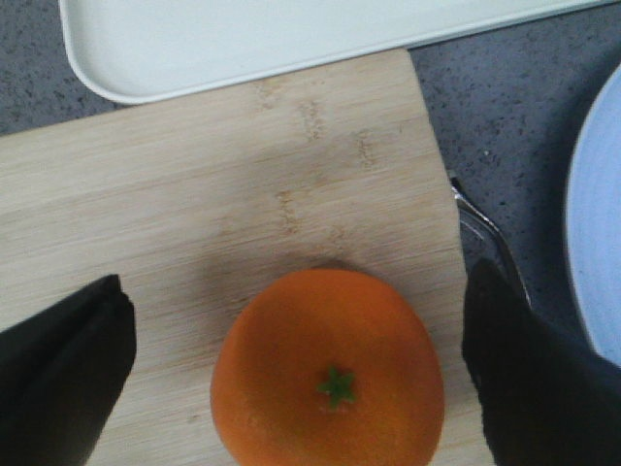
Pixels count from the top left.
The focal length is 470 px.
Q: Need to know the nearer one: the spot at (599, 422) or the spot at (337, 306).
A) the spot at (337, 306) B) the spot at (599, 422)
A: B) the spot at (599, 422)
Q: Range to the spot at (304, 108)?
A) 338 millimetres B) 210 millimetres
A: B) 210 millimetres
Q: What is the range offset of the spot at (205, 75) behind the spot at (154, 333)?
A) 102 millimetres B) 30 millimetres C) 55 millimetres
A: B) 30 millimetres
Q: What's the camera's distance to the spot at (467, 59)?
A) 617 millimetres B) 232 millimetres C) 378 millimetres
A: B) 232 millimetres
Q: I'd like the distance from the camera to the spot at (448, 22).
A) 104 millimetres B) 228 millimetres
A: B) 228 millimetres
Q: Could you work out the distance between the spot at (304, 108) and the spot at (599, 422)?
A) 340 millimetres B) 84 millimetres C) 42 millimetres D) 169 millimetres
A: D) 169 millimetres
